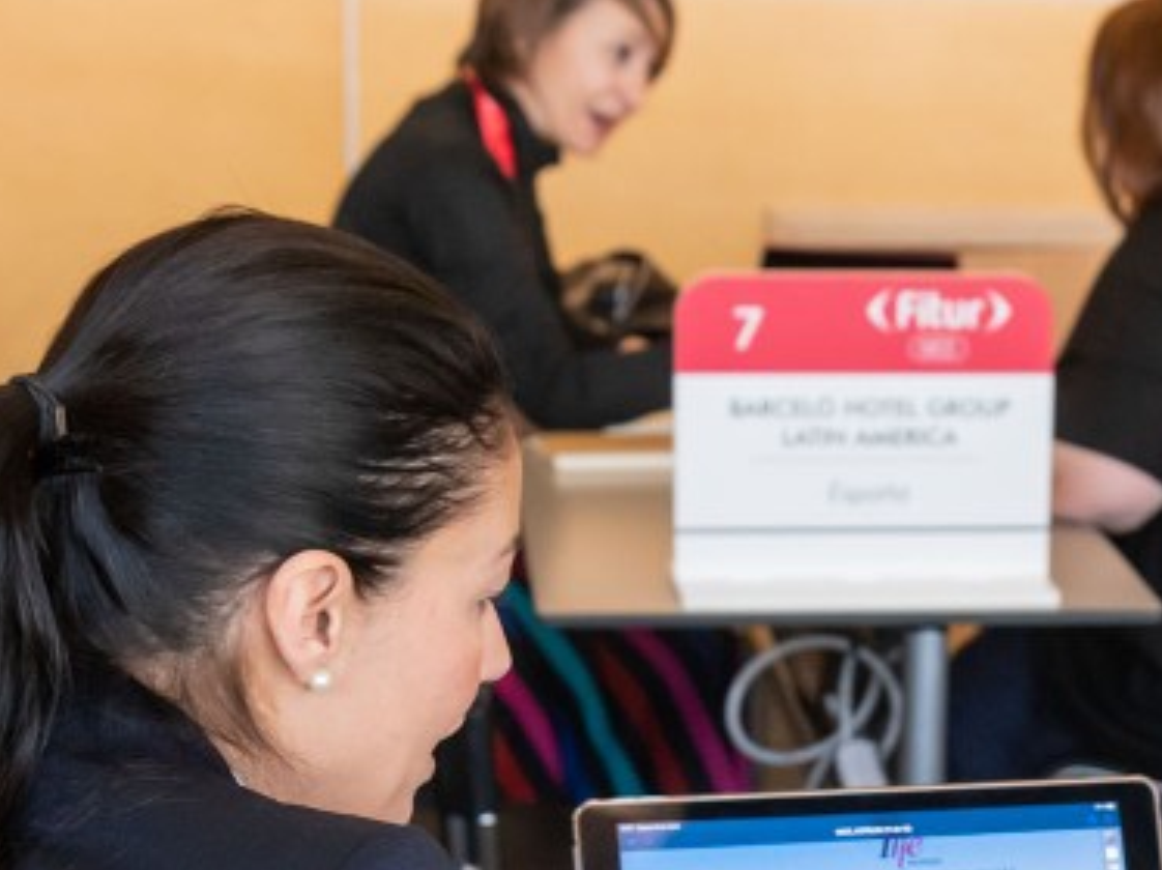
From the look of it, the white table at (632, 582) is 4.23 metres from the camera.
The depth of the point at (1138, 417) is 4.41 metres.
Of the pair the point at (35, 29) and the point at (1157, 324), the one farther out is the point at (35, 29).
A straight line from the white table at (632, 582) to the point at (35, 29) would be 2.19 metres long.
From the lens, the point at (69, 570) is about 2.69 metres away.
